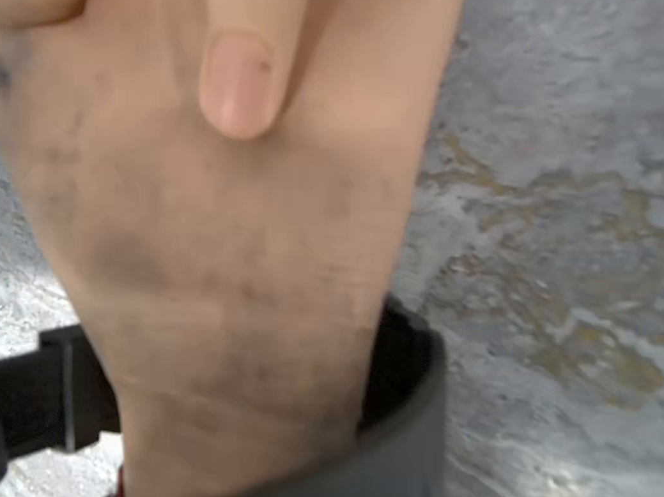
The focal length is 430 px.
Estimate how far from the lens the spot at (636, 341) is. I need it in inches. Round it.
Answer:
4
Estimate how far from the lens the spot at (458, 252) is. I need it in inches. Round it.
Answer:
4
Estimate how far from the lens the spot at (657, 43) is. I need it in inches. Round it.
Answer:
4
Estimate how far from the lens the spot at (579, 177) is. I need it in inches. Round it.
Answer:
4
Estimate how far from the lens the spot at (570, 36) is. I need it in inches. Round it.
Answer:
4
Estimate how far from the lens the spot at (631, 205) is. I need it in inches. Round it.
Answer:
4
